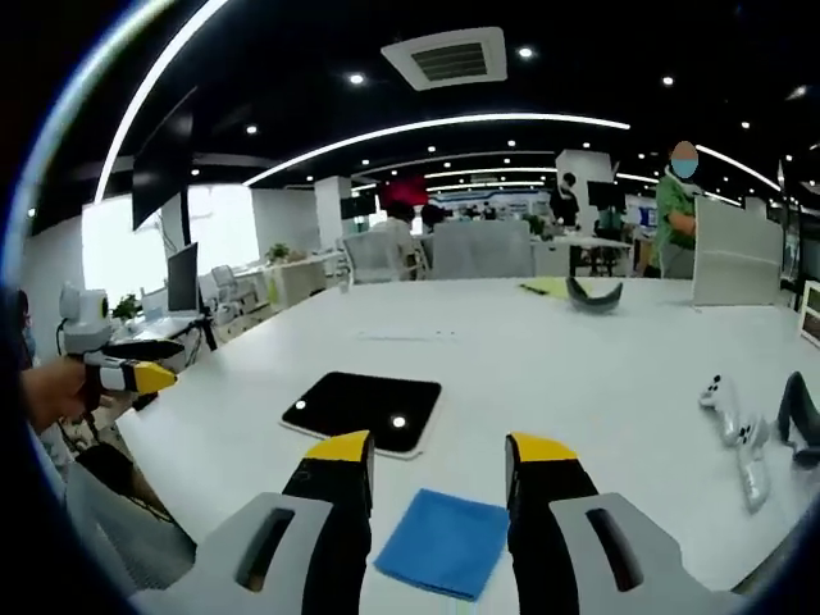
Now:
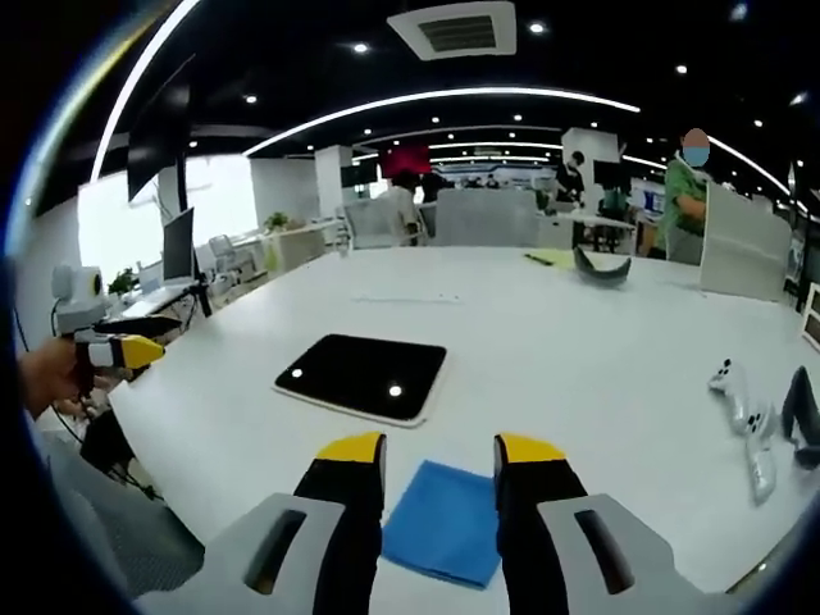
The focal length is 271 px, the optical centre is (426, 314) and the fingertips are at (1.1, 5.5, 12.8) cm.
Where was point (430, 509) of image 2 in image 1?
[427, 532]
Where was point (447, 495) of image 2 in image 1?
[443, 520]
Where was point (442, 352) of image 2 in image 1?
[437, 388]
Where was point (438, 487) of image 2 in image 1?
[434, 513]
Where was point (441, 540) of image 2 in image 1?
[437, 558]
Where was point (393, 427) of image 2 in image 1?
[391, 458]
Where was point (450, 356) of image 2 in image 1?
[445, 391]
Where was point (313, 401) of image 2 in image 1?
[318, 436]
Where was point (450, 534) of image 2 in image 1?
[445, 554]
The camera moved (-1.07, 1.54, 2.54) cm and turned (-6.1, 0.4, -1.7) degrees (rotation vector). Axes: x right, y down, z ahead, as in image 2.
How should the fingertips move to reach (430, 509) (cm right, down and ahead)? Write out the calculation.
Same point in image 1: (427, 532)
Lens distortion: too large to triangulate
Depth ~ 18.4 cm
Right of the camera ~ 0.3 cm
Down from the camera ~ 16.4 cm
From the fingertips = (right, down, depth) - fingertips = (0.3, 16.4, 18.4) - (1.1, 5.5, 12.8) = (-0.8, 10.9, 5.6) cm
Would the fingertips close on that exact spot? no
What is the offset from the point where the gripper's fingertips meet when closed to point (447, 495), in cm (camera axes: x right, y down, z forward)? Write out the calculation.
Same point in image 1: (443, 520)
Lens distortion: too large to triangulate
Depth ~ 19.5 cm
Right of the camera ~ 1.8 cm
Down from the camera ~ 15.6 cm
From the fingertips = (right, down, depth) - fingertips = (1.8, 15.6, 19.5) - (1.1, 5.5, 12.8) = (0.7, 10.1, 6.7) cm
Would the fingertips close on that exact spot? no
